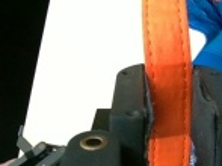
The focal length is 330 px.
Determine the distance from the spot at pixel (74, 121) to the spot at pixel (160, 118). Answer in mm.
404mm
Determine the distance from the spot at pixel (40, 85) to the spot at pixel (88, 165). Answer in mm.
525mm
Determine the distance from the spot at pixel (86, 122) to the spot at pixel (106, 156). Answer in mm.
422mm
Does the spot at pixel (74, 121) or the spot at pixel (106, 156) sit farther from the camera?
the spot at pixel (74, 121)
